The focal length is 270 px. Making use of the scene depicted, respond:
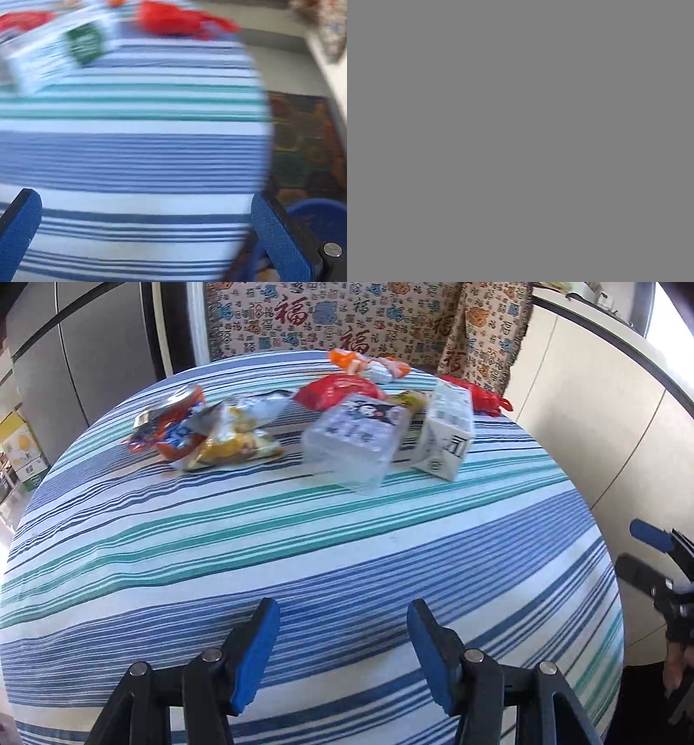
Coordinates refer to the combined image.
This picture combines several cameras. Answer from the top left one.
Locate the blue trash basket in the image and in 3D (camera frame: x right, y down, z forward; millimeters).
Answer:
(335, 226), at (296, 159, 412)

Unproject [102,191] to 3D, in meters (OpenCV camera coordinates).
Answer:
(-0.046, 0.034, 0.174)

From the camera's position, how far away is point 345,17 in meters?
0.65

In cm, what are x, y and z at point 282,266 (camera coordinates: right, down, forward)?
(3.9, 4.4, 8.3)

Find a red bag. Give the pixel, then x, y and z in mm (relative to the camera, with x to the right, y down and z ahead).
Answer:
(173, 17), at (2, -140, 286)

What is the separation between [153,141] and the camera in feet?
0.67

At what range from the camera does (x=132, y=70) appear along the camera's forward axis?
260 mm

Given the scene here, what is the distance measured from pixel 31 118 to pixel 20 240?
0.15 meters

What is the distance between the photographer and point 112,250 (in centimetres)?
14.8

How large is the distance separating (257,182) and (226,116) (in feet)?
0.21

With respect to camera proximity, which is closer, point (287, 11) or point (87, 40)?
point (87, 40)

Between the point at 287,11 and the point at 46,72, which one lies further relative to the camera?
the point at 287,11

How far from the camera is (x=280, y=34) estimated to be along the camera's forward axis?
1063 millimetres

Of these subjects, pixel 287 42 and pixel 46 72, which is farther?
pixel 287 42

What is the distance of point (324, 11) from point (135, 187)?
0.94m

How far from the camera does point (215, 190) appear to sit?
0.18 m

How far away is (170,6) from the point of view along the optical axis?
291 millimetres

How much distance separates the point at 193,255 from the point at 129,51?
8.63 inches

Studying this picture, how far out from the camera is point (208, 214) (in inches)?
6.63

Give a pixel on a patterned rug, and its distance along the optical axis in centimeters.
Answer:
(305, 129), 83.6 centimeters
